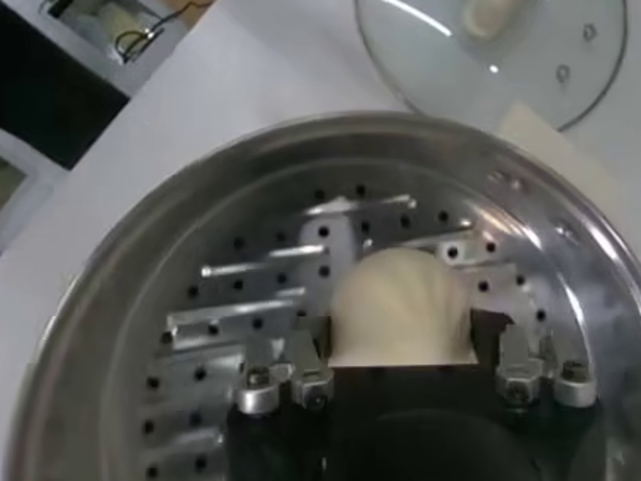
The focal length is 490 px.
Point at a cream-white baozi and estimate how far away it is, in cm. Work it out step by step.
Position in the image: (399, 303)
Edges: (331, 308), (469, 305)
Size in the image = √((469 - 331)² + (308 - 305)²) = 138 px
Actual size ≈ 6.6 cm
Distance from the camera = focal length × actual size / size in the image = 490 × 6.6 / 138 = 23.4 cm
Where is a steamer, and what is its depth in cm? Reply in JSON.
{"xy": [607, 293], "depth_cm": 26.6}
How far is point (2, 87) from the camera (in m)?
0.727
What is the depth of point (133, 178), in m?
0.415
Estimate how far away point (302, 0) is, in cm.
45.9
